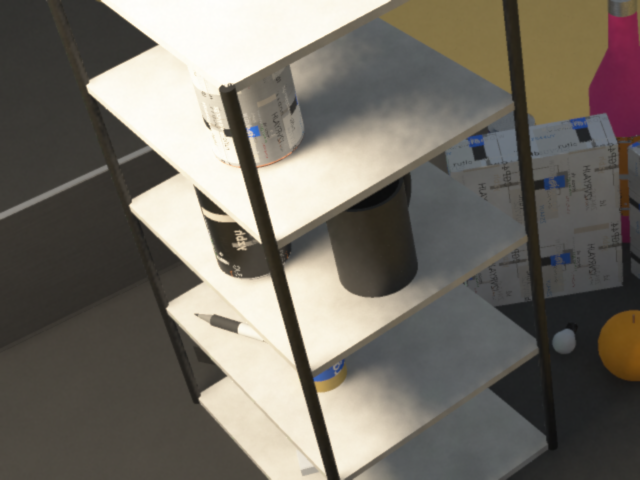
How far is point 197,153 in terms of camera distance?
1011 mm

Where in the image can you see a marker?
[230,325]

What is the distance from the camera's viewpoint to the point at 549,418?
122.3cm

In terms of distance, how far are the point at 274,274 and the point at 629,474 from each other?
1.579 ft

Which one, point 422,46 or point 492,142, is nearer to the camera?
point 422,46

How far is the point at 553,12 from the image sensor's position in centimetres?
299.8

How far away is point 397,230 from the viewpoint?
40.00 inches

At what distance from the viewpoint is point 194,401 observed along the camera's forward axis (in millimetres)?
1384

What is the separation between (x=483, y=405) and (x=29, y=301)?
53.3cm

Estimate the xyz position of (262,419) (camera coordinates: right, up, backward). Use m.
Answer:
(-0.060, -0.188, -1.342)

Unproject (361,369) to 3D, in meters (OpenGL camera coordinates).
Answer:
(0.038, -0.119, -1.182)

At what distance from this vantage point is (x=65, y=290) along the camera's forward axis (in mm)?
1485

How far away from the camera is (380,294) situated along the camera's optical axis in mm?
1048

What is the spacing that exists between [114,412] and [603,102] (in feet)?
2.034

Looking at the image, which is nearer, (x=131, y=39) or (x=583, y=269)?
(x=583, y=269)

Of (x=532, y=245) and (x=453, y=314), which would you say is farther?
(x=453, y=314)

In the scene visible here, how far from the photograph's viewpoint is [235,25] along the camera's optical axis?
88.0 centimetres

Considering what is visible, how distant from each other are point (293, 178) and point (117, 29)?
1.142 meters

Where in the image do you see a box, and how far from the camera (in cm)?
(562, 206), 132.7 cm
